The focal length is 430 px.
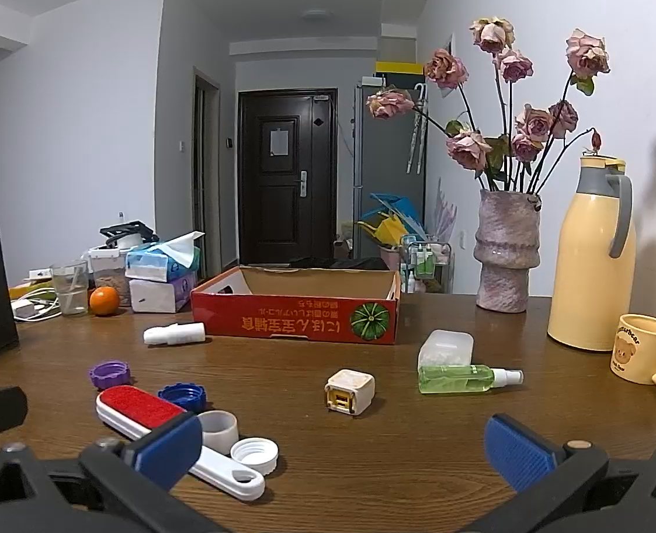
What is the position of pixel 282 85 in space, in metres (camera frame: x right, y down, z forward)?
(-0.559, -2.198, 4.930)

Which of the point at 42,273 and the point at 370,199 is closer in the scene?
the point at 42,273

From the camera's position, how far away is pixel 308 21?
13.382 ft

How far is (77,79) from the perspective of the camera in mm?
2806

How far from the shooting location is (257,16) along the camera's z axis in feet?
12.70

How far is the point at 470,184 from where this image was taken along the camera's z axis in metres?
2.06

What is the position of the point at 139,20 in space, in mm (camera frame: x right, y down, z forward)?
(-1441, -1924, 2731)

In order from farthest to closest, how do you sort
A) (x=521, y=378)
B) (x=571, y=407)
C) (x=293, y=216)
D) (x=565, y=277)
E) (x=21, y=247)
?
1. (x=293, y=216)
2. (x=21, y=247)
3. (x=565, y=277)
4. (x=521, y=378)
5. (x=571, y=407)

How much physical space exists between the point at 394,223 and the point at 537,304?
85.59 inches

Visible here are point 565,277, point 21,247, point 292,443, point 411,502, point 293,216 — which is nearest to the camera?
point 411,502

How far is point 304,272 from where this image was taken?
34.84 inches

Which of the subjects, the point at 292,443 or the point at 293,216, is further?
the point at 293,216

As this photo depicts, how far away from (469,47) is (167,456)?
230.3 centimetres

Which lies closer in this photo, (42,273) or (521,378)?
(521,378)

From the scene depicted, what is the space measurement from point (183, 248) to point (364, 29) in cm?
434.8

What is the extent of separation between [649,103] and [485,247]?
468 mm

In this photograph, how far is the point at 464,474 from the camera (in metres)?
0.34

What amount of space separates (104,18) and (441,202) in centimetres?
297.5

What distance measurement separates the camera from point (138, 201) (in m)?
2.99

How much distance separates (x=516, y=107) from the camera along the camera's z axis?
1.39m

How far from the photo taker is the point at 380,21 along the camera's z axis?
12.261 feet

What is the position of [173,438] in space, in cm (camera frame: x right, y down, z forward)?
(-4.2, 4.5, 10.4)

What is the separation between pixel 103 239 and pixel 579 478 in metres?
3.47
